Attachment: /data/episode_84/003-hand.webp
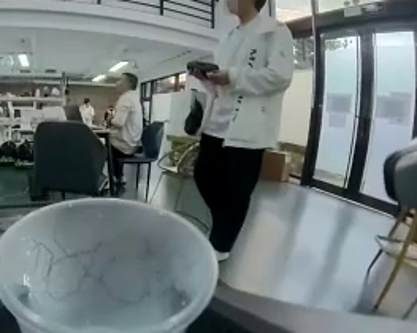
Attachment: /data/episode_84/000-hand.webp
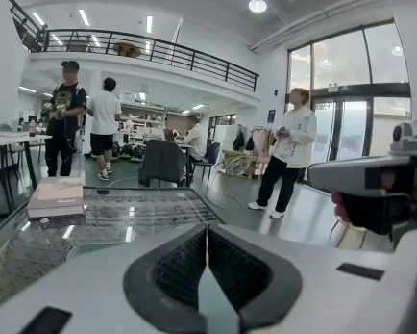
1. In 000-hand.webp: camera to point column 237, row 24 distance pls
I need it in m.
Looks like 4.00 metres.
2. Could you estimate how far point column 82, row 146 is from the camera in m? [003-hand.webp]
About 1.12 metres from the camera.
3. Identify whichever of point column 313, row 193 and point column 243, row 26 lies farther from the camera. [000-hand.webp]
point column 243, row 26
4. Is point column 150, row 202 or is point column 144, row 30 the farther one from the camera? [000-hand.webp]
Point column 144, row 30 lies farther out.
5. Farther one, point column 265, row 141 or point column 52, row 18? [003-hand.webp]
It's point column 52, row 18.
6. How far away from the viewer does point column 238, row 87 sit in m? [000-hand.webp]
Estimated at 4.42 metres.
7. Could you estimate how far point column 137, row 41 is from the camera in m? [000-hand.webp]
It's about 3.12 metres away.
